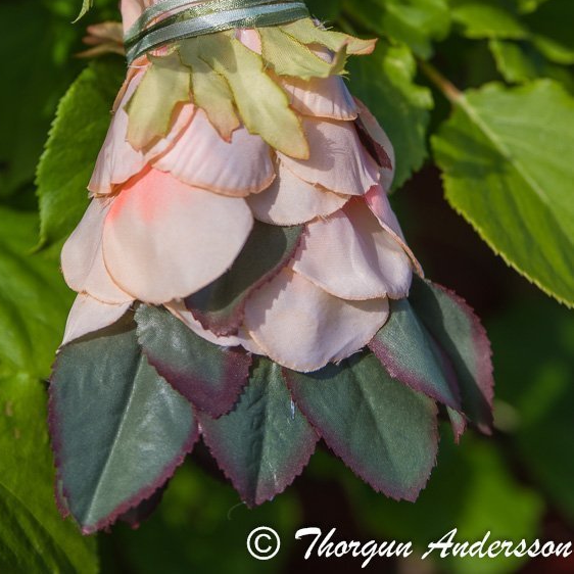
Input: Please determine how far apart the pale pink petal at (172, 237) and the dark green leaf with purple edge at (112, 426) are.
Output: 2.4 inches
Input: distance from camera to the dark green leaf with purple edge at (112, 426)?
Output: 16.0 inches
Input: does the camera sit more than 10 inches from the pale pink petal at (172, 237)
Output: yes
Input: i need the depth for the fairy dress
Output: 15.3 inches
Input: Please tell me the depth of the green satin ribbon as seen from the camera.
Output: 16.3 inches
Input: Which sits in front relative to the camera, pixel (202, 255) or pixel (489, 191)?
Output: pixel (202, 255)
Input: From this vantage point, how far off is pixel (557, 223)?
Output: 21.2 inches
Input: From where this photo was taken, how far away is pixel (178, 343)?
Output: 15.9 inches
